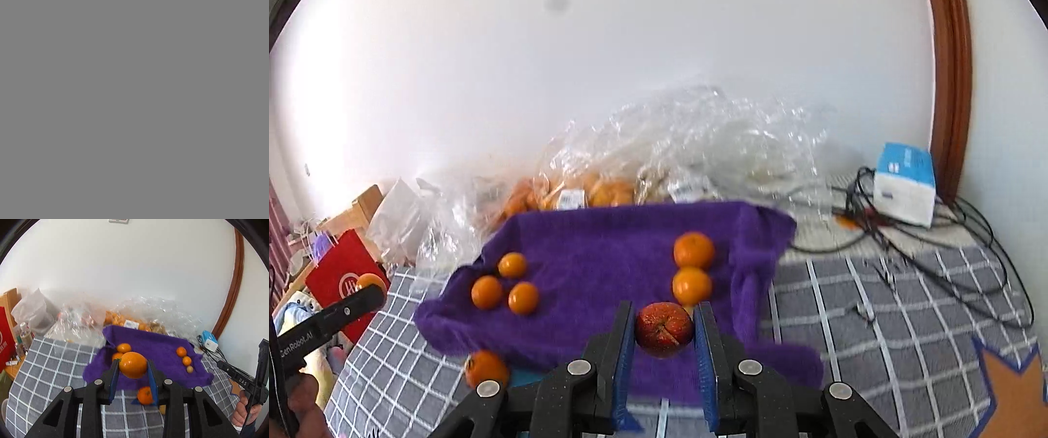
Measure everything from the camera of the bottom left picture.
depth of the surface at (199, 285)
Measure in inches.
17.1 in
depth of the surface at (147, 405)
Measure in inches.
7.6 in
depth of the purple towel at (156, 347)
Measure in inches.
14.7 in
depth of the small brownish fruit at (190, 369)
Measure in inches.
11.4 in
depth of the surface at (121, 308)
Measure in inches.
16.7 in
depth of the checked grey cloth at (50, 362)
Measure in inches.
8.0 in
